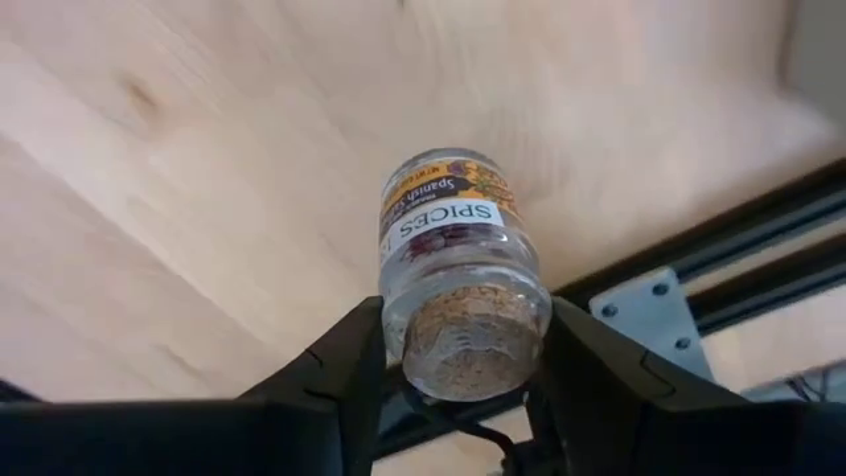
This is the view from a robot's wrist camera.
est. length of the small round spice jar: 64 mm
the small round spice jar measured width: 34 mm
